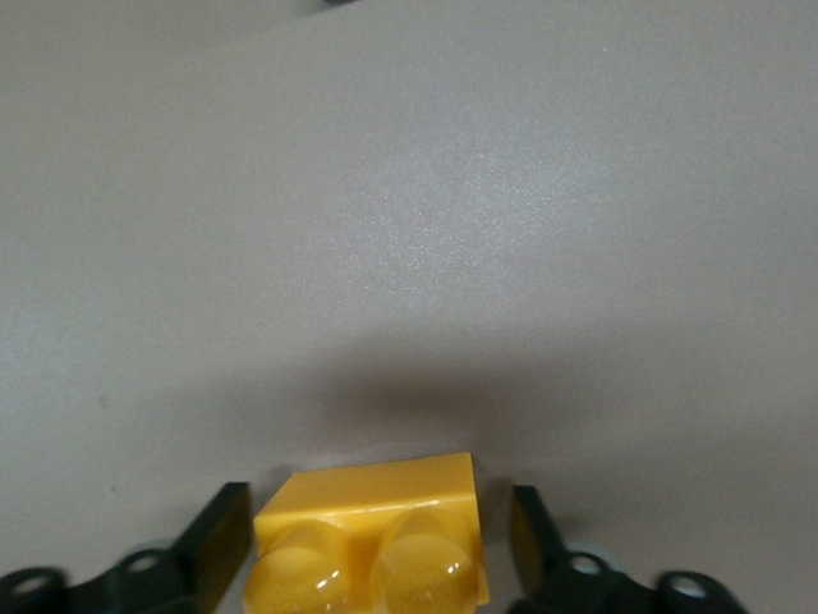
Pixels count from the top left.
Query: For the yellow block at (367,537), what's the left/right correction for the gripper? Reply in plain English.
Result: In the left-right direction, the yellow block at (367,537) is displaced from the claw by 0.2 centimeters left.
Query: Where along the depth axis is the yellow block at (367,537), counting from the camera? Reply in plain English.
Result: As far as I can tell, the yellow block at (367,537) is 13.3 centimeters from the camera.
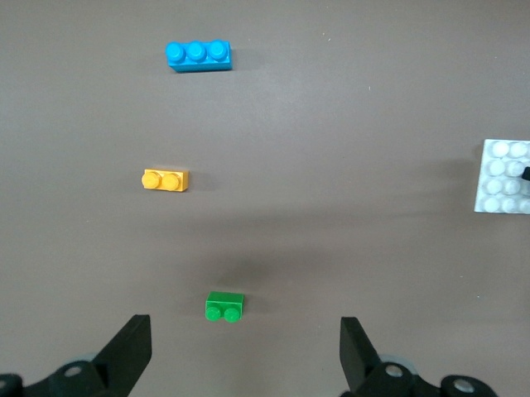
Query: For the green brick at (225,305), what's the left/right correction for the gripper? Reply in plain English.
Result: In the left-right direction, the green brick at (225,305) is displaced from the claw by 6.4 centimeters left.
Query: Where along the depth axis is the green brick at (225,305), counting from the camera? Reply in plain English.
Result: As far as I can tell, the green brick at (225,305) is 55.9 centimeters from the camera.
